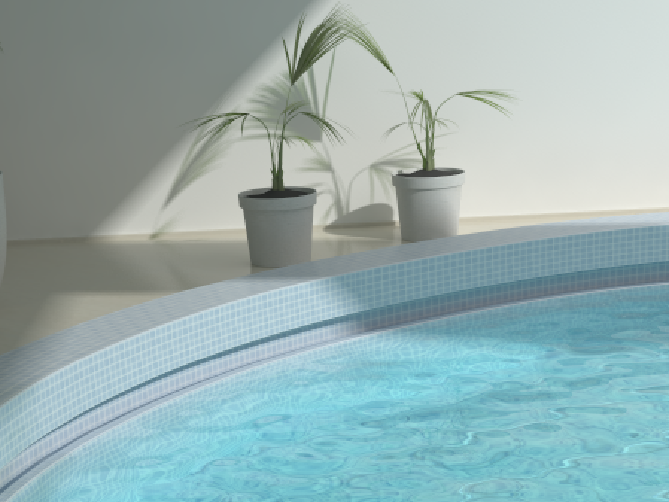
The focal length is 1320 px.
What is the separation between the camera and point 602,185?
8004mm

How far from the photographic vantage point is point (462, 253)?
22.1ft

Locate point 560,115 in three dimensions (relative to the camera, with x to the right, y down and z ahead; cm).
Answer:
(133, -79, 790)

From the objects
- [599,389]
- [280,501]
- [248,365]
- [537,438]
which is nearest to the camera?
[280,501]

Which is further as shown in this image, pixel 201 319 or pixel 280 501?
pixel 201 319

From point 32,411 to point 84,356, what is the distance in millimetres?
412

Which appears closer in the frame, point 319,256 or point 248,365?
point 248,365

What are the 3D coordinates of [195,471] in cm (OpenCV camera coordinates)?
(-50, 79, 470)

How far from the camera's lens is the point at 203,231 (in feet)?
25.9

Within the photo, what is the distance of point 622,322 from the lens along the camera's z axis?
6527 mm

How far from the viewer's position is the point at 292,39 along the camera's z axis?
7.73 meters

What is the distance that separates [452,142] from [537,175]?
0.55m

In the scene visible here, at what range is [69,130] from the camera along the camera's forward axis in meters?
7.76

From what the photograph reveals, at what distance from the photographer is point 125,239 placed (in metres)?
7.88

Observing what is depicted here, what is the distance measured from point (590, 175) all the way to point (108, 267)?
116 inches

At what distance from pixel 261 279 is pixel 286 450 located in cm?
151

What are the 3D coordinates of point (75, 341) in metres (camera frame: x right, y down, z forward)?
(-1.03, 0.36, 5.24)

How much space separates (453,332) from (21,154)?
2902mm

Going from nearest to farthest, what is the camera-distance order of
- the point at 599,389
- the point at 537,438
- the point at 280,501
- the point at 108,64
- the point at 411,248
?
the point at 280,501 < the point at 537,438 < the point at 599,389 < the point at 411,248 < the point at 108,64

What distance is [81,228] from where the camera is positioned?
25.8 ft

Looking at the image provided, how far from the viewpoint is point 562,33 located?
25.6 feet

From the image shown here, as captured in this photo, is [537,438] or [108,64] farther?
[108,64]

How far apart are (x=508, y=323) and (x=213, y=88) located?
7.70 feet
